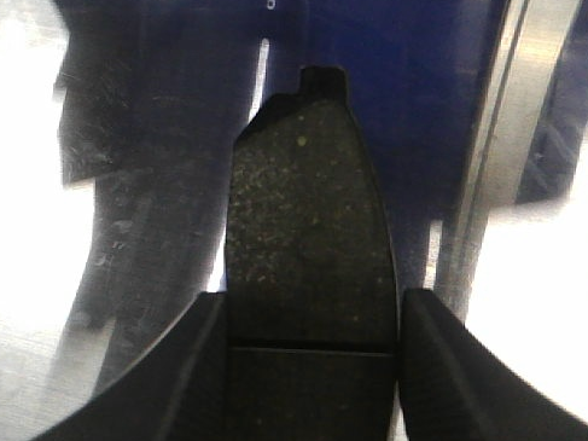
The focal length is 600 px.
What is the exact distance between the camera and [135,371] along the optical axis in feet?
0.30

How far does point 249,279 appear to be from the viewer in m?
0.12

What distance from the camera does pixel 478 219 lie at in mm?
349

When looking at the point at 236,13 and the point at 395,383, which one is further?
the point at 236,13

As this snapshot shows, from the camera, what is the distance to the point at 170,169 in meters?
0.38

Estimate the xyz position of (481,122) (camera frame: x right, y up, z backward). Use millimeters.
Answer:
(126, 66, -394)

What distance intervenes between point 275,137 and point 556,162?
30.3cm

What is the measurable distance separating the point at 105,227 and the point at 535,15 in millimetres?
357

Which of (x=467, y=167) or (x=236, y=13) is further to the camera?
(x=236, y=13)

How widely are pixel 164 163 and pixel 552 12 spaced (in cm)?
32.1

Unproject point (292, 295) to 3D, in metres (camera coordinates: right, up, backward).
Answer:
(0.000, -0.015, -0.118)

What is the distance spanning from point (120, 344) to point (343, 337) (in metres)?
0.23

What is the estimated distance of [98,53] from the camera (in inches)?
17.68

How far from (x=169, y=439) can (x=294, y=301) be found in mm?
48

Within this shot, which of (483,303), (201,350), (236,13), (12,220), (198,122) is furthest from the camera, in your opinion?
(236,13)

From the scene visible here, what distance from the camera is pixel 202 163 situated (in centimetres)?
38.5

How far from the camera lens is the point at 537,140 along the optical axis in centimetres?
38.1

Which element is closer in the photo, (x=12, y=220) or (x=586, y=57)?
(x=12, y=220)

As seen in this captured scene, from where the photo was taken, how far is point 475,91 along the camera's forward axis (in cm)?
41.2

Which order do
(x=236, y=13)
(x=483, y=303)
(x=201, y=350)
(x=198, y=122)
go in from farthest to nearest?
(x=236, y=13) > (x=198, y=122) > (x=483, y=303) > (x=201, y=350)

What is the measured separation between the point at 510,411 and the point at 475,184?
11.94 inches

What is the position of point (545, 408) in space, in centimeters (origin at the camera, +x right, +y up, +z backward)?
(3.3, -2.4, -7.8)

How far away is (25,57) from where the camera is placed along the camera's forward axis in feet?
1.47
